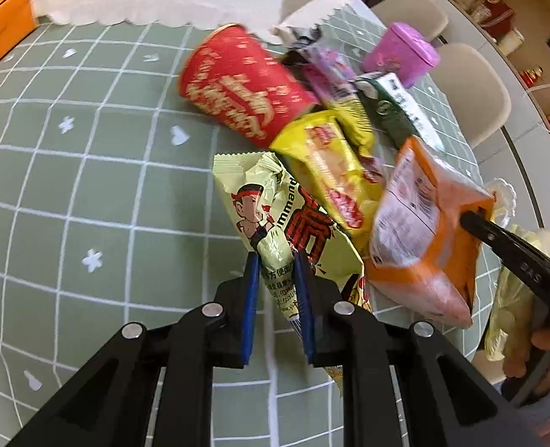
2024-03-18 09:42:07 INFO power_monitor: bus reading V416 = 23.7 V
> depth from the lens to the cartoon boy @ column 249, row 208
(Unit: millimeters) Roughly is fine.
From the viewpoint of this photo, the cartoon boy @ column 249, row 208 is 124 millimeters away.
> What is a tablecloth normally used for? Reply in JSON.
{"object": "tablecloth", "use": "covering and protecting a table"}
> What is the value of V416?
23.7 V
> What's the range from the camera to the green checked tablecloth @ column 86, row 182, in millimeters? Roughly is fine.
The distance between the lens and the green checked tablecloth @ column 86, row 182 is 146 millimeters.
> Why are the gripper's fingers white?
They're black, not white.
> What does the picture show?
A dark gripper reaches for a pale yellow and dark red wrapper on a checked tablecloth, with other crumpled wrappers and containers nearby.
